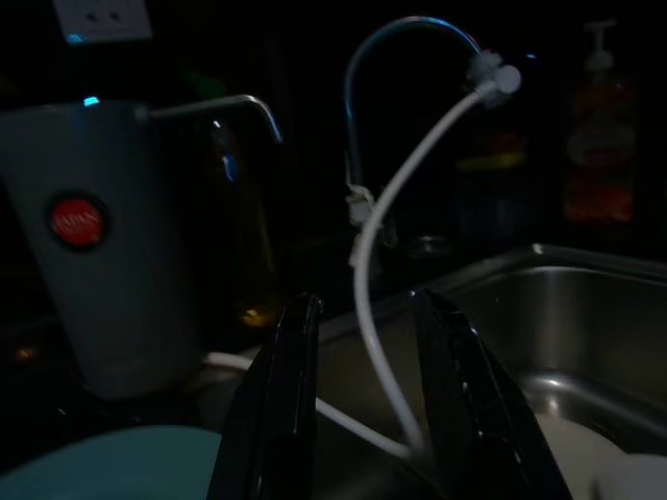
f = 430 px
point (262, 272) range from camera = 47.3 cm
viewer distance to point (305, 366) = 7.7 cm
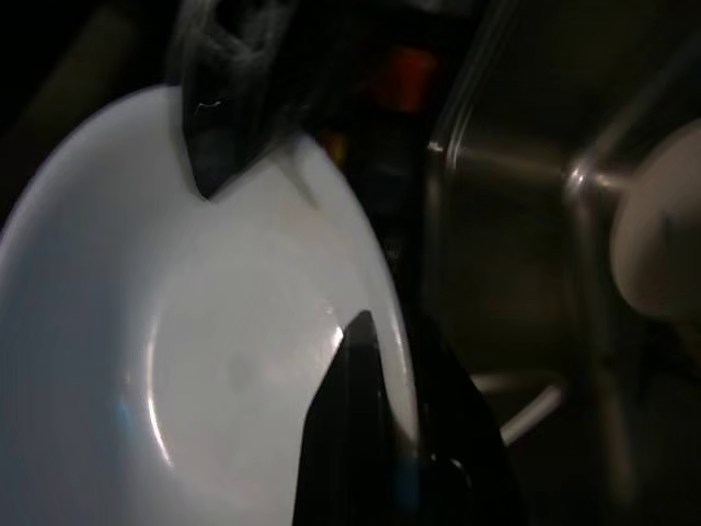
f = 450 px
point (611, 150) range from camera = 53.7 cm
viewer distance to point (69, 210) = 13.5 cm
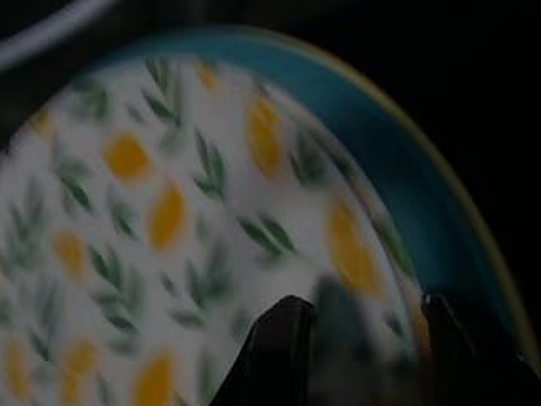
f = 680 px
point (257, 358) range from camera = 9.4 cm
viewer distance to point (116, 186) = 17.3 cm
